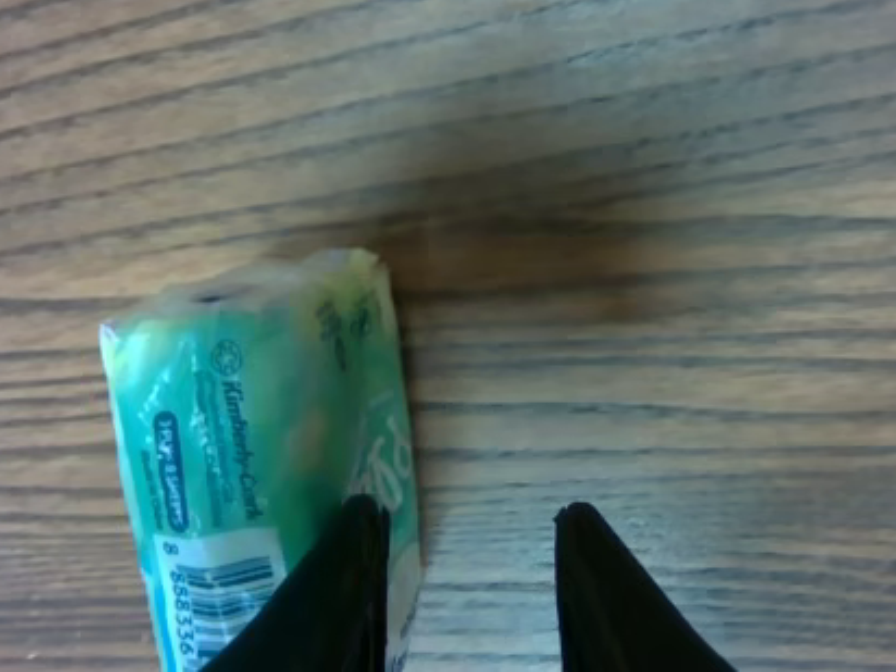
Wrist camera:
the small packet horizontal offset from tool tip: left by 28 mm
Vertical direction from the tool axis to the small packet in wrist view: up
